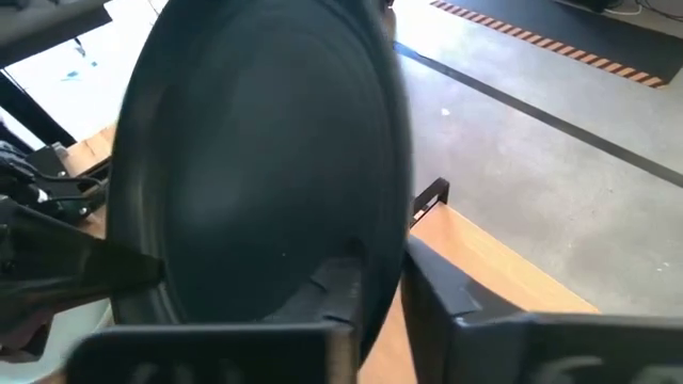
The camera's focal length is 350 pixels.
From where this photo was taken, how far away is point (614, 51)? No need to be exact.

200cm

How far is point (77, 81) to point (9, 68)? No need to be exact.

212cm

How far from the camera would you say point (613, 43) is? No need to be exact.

205cm

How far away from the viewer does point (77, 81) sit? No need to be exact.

233cm

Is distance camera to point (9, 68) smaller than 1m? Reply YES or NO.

YES

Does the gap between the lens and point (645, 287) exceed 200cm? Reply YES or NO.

NO

